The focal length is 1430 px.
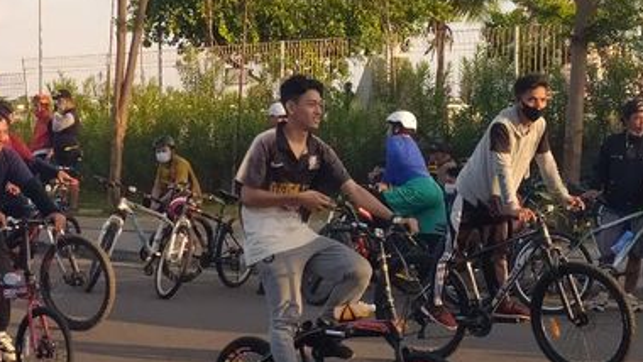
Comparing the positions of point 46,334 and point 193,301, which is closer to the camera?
point 46,334

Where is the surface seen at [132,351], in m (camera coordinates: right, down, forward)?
(-1.37, 1.23, 10.30)

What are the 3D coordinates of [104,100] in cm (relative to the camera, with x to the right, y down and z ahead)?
(-430, -159, 2814)

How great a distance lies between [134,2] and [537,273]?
3259 centimetres

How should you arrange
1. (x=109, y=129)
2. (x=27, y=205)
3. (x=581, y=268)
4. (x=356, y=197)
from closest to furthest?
(x=356, y=197), (x=581, y=268), (x=27, y=205), (x=109, y=129)

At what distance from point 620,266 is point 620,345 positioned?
3.14m

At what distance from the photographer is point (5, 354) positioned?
8895 millimetres

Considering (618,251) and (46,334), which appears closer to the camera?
(46,334)

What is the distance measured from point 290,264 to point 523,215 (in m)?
2.49

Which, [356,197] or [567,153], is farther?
[567,153]

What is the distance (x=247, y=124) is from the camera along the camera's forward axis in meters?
24.5

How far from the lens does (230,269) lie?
14.0 m

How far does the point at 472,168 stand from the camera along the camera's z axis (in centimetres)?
1001

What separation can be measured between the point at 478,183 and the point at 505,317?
101 cm

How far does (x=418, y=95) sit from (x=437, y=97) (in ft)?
1.86

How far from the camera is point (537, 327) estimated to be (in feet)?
30.4

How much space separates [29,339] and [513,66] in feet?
46.6

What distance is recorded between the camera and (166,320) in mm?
11805

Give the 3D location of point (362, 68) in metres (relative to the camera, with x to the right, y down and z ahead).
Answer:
(0.73, -1.98, 25.20)

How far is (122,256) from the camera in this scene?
16727 millimetres

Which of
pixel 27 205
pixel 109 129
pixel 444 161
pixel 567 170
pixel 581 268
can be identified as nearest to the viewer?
pixel 581 268

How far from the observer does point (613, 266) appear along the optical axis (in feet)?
39.1

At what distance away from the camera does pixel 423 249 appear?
10696 millimetres
